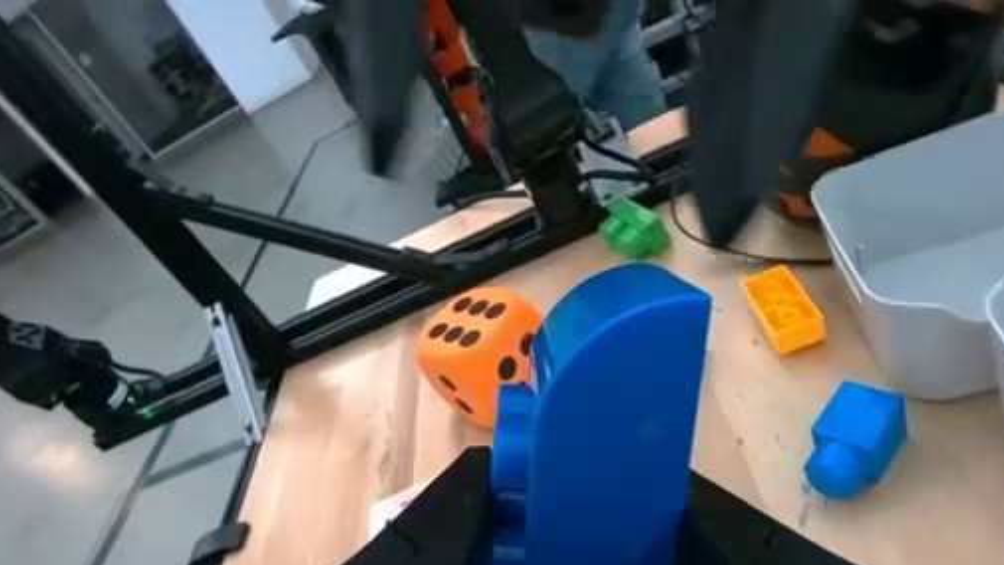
Question: Looking at this picture, how long is the blue plastic block at pixel (861, 426)? Roughly is fine.
Answer: roughly 6 cm

